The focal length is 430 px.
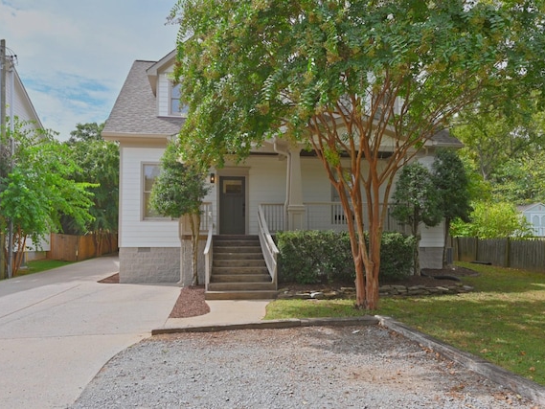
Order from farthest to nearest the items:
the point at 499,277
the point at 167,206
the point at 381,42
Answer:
1. the point at 499,277
2. the point at 167,206
3. the point at 381,42

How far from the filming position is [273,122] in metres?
7.06

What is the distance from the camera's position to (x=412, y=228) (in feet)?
40.1

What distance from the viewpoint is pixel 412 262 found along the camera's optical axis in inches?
426

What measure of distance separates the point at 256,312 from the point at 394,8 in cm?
538

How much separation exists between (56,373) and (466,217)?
12.3m

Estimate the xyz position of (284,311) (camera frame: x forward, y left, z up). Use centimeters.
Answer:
(772, -22, -193)

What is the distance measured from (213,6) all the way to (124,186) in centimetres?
752

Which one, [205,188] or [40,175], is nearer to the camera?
[205,188]

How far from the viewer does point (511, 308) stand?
8.29 meters

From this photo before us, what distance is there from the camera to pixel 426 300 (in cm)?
937

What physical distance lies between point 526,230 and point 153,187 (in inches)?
665

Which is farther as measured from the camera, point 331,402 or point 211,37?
point 211,37

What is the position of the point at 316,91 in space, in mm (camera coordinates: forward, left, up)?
(5401, -553, 1422)

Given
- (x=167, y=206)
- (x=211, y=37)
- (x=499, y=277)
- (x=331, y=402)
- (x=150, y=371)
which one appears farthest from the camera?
(x=499, y=277)

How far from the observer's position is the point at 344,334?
6104mm

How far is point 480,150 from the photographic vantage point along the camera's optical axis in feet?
108

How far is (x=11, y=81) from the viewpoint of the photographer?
14.7m

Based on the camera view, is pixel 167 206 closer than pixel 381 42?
No

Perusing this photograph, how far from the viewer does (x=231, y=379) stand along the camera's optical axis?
4189 mm

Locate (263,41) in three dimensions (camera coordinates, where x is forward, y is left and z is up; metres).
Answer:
(6.74, 0.14, 2.56)

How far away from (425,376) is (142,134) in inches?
413

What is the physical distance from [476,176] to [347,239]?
1151cm
